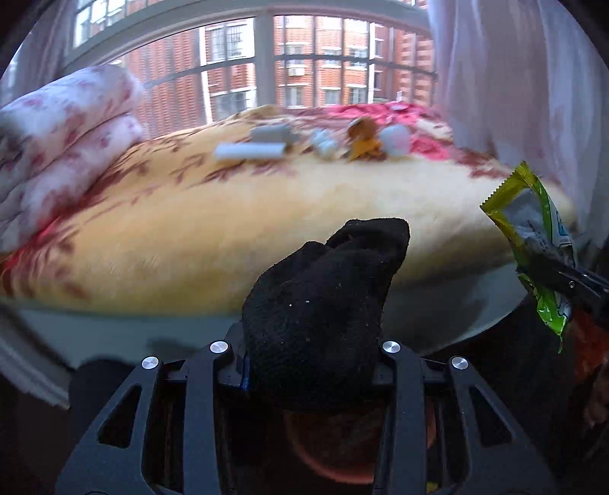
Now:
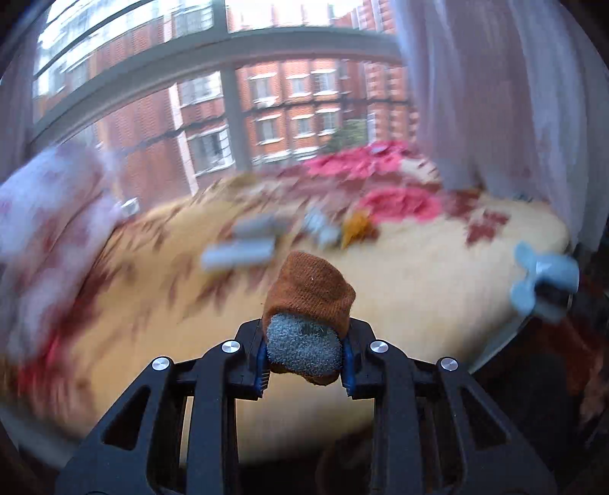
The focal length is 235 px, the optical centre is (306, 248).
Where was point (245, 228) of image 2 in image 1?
[260, 132]
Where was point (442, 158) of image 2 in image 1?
[458, 123]
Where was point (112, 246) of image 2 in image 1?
[129, 154]
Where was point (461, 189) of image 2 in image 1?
[472, 150]
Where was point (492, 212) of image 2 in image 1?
[499, 170]
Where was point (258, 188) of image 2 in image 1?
[278, 118]
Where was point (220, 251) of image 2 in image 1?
[235, 145]
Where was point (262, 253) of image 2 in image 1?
[273, 149]
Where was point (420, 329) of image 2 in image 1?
[416, 208]
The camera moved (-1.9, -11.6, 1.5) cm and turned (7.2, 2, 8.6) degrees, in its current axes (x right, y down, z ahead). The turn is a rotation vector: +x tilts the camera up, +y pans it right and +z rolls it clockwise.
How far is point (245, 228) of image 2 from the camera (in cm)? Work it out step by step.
Same point in image 1: (260, 132)
Lens distortion: too large to triangulate
Estimated depth ≈ 39.2 cm
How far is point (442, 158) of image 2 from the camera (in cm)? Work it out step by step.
Same point in image 1: (458, 123)
Lens distortion: too large to triangulate
Estimated depth ≈ 54.6 cm
